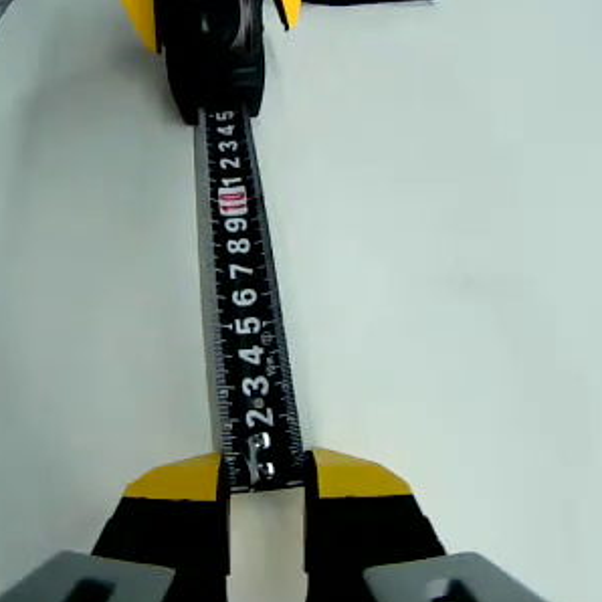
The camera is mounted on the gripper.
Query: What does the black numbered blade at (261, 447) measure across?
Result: 2.4 centimeters.
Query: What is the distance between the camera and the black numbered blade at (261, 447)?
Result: 11.5 centimeters.
